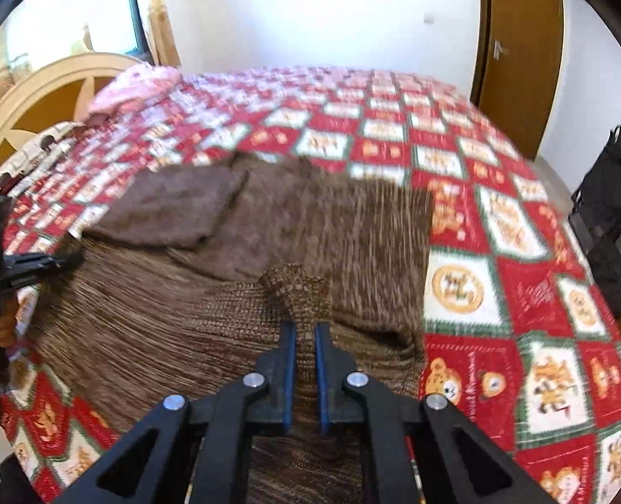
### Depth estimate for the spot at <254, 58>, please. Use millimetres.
Approx. 1744 mm.

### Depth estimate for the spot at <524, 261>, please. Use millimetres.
Approx. 218 mm.

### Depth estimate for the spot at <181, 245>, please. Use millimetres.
Approx. 236 mm.

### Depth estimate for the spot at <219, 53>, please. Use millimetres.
Approx. 1695 mm.

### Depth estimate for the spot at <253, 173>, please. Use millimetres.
Approx. 330 mm.

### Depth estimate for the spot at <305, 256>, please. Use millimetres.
Approx. 229 mm.

